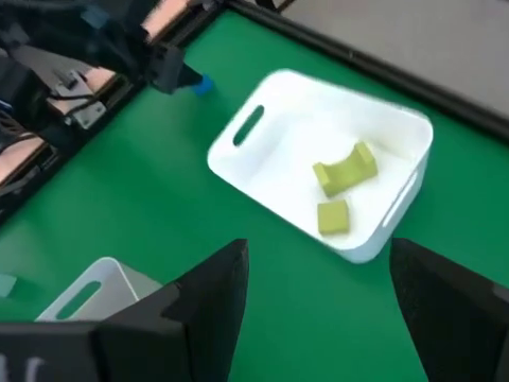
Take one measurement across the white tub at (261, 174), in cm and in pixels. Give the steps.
Real size ≈ 15.3 cm
Opposite edges: (283, 218), (363, 94)
Apparent size = √((363 − 283)² + (218 − 94)²) = 148 px
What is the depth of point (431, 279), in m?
0.080
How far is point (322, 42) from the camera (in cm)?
46.2
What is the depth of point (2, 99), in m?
0.456
